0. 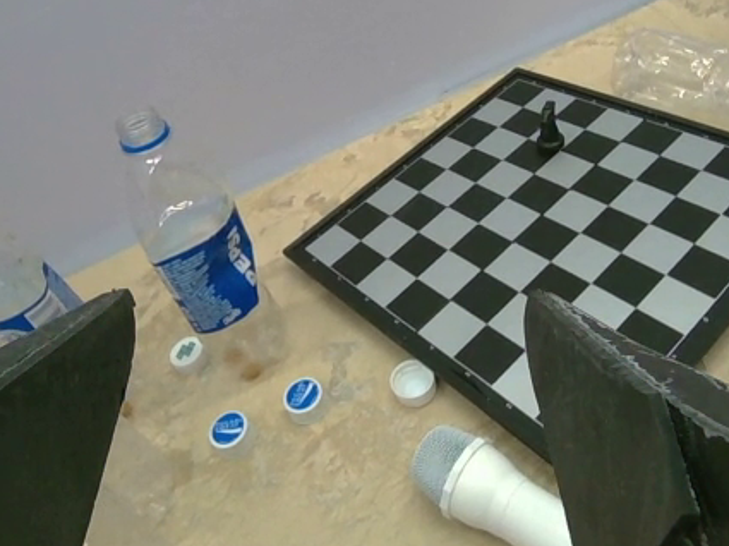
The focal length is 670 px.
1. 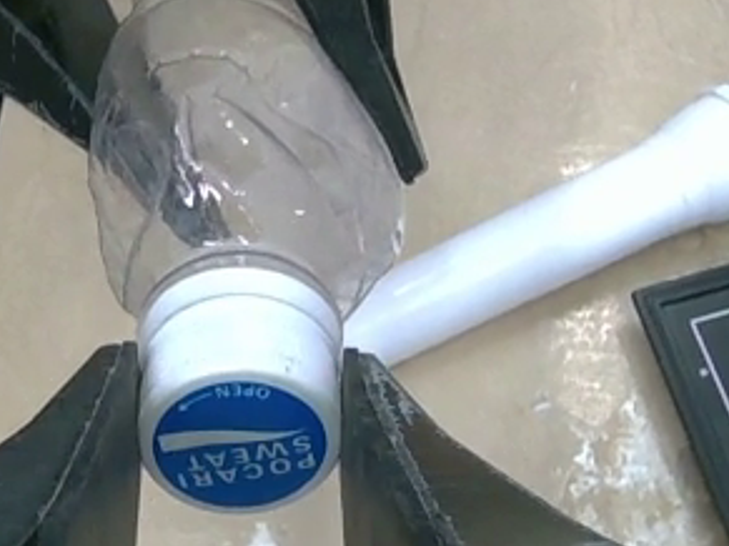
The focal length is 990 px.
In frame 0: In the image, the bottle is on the left.
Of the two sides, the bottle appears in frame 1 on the left.
